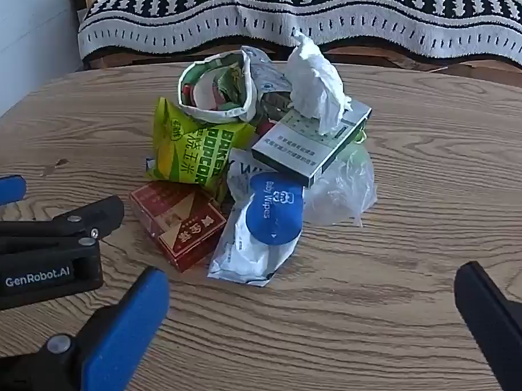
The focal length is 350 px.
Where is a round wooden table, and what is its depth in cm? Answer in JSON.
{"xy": [481, 210], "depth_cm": 30.4}
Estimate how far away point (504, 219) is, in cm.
29.4
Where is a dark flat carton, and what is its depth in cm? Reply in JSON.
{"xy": [310, 140], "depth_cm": 27.3}
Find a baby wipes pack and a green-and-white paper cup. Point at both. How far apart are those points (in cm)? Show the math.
Baby wipes pack: at (259, 231), depth ≈ 23.5 cm
Green-and-white paper cup: at (215, 86), depth ≈ 28.0 cm
Gap in the image plane ≈ 12.1 cm
Depth gap = 28.0 - 23.5 = 4.5 cm
Total distance = √(gap in the image plane² + depth gap²) = √(12.1² + 4.5²) = 12.9 cm
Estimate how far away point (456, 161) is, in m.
0.357
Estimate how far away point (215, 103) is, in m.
0.285
